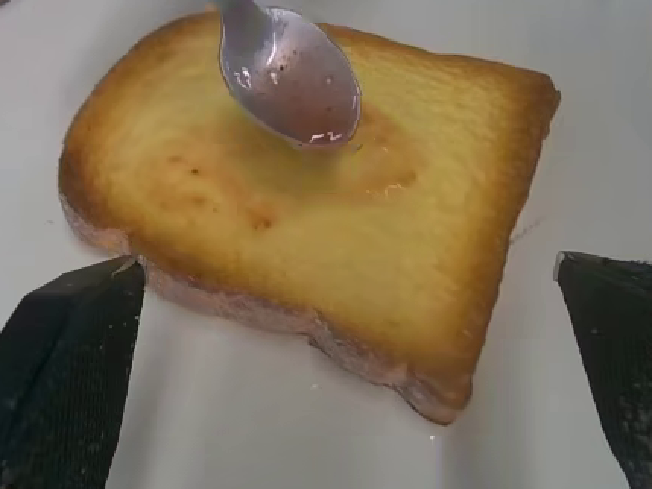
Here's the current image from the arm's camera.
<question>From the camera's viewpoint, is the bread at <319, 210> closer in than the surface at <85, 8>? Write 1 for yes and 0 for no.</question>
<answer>1</answer>
